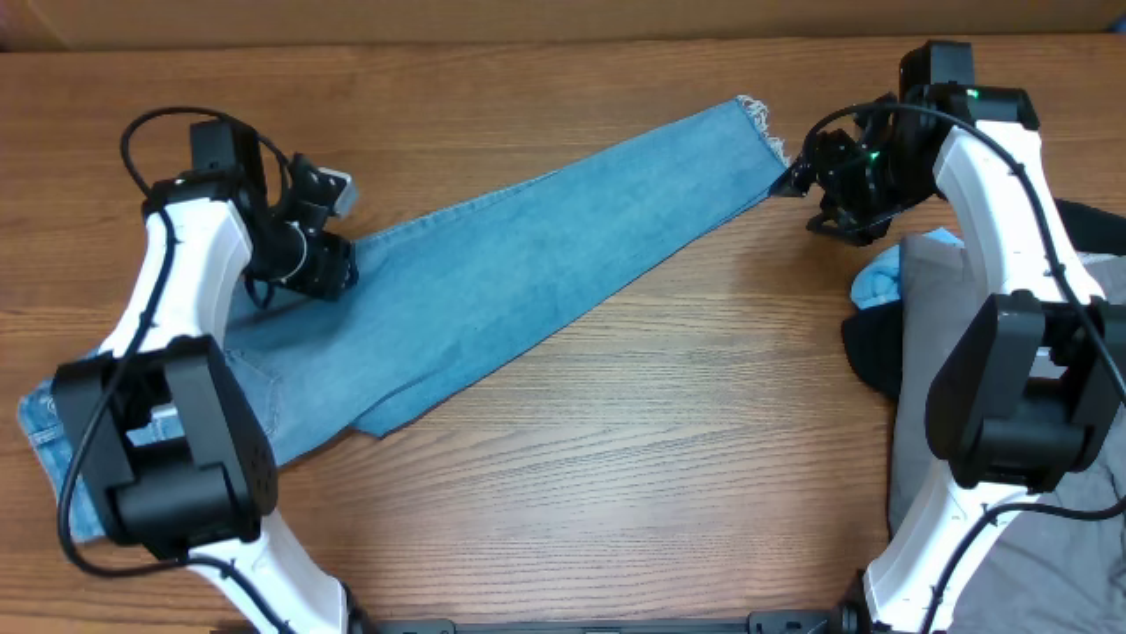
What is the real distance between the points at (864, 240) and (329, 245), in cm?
53.9
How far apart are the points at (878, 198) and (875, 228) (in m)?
0.050
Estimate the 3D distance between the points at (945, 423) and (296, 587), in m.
0.481
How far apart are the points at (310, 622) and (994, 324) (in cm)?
53.4
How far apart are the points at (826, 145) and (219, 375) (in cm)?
59.5
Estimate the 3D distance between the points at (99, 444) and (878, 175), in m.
0.658
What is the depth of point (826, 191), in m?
0.774
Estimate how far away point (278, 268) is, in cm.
75.8
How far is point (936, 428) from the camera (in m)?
0.556
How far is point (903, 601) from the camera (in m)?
0.644
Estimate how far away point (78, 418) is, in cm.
46.0
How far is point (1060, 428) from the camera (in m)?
0.512
